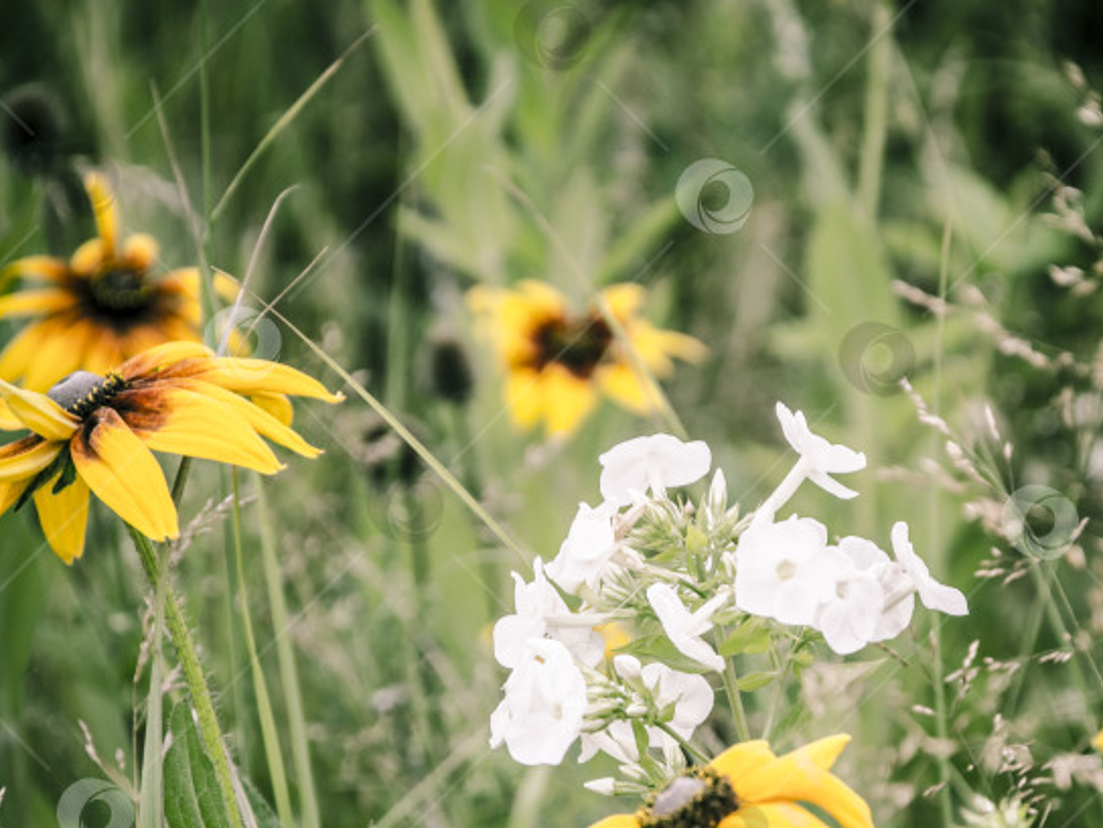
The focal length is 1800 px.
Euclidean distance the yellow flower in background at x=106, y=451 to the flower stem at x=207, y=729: 58 millimetres
